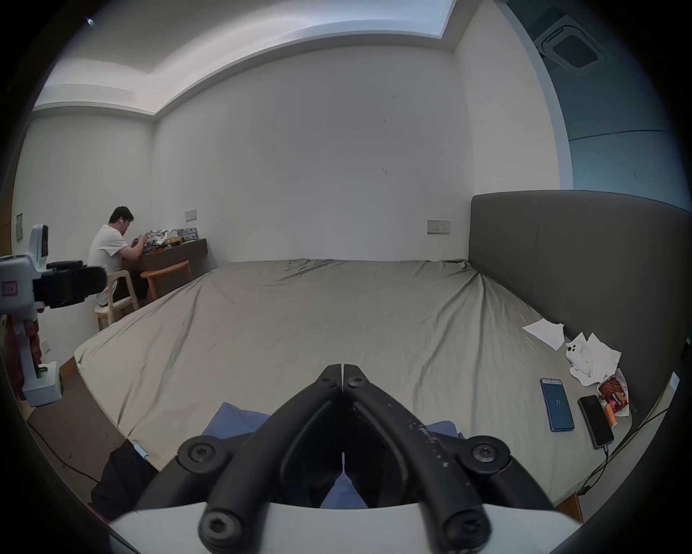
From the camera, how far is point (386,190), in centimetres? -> 133cm.
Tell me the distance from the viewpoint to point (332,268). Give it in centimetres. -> 133cm.
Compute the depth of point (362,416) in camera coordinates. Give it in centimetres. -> 7cm.
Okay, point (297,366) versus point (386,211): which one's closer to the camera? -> Point (297,366).
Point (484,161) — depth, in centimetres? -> 102cm.
